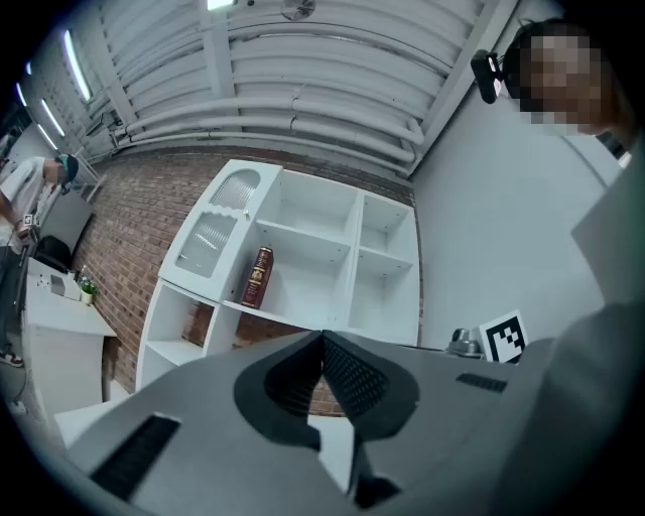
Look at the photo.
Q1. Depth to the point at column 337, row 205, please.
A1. about 80.1 cm

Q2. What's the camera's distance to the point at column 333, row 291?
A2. about 70.3 cm

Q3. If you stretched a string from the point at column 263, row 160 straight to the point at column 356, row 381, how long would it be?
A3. about 146.3 cm

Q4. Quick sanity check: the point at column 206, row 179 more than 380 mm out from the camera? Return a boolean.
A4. true

